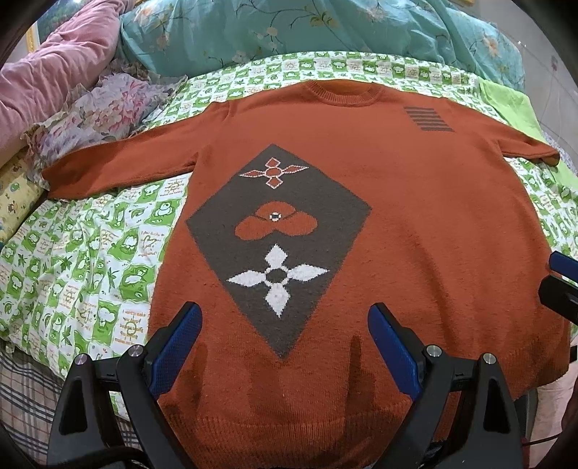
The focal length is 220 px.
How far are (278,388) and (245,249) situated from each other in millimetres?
112

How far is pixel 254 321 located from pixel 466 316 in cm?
17.1

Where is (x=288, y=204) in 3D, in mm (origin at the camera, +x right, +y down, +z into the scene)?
(4, -36, 212)

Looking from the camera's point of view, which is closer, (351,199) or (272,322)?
(272,322)

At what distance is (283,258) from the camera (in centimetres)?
17.7

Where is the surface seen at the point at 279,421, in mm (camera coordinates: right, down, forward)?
(-4, 117, 112)

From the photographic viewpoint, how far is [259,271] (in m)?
0.172

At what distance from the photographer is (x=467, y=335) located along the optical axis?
0.121 meters

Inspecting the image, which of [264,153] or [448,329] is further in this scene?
[264,153]

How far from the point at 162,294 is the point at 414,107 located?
487 millimetres

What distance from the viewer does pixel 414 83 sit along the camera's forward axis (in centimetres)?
38.8

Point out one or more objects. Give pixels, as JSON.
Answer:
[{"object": "green checked bedspread", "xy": [83, 260]}]

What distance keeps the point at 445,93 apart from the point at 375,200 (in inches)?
18.90

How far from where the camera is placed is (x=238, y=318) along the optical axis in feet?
0.503

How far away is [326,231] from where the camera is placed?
0.189 metres

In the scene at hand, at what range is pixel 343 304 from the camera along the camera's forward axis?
150 mm

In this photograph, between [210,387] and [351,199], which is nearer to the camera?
[210,387]

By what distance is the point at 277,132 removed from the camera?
0.292 metres
